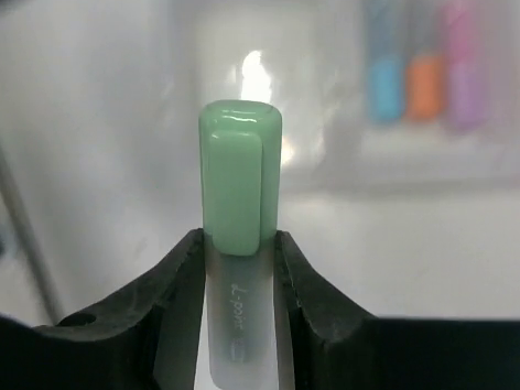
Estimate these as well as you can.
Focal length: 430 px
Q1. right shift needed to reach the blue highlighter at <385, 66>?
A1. Yep

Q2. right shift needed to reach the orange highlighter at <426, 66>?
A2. Yep

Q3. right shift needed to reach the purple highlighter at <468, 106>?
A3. Yep

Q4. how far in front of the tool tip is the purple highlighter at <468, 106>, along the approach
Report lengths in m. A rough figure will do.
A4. Around 0.17 metres to go.

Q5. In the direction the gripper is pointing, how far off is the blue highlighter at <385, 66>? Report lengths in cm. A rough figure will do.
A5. Around 20 centimetres forward.

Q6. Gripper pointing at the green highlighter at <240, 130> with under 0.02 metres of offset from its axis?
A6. Nope

